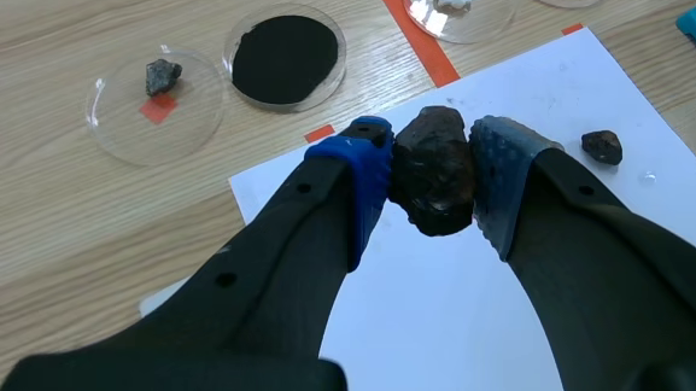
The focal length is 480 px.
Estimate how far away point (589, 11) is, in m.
0.387
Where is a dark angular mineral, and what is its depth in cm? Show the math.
Position in the image: (432, 169)
Edge pixels: (393, 167), (473, 174)
Span in pixels = sqrt((473 - 393)**2 + (174 - 167)**2) = 80 px
Actual span ~ 2.2 cm
Distance from the camera = focal length * actual span / span in pixels = 480 * 2.2 / 80 = 13.2 cm
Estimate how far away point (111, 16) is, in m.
0.364
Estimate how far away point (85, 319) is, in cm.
27.1
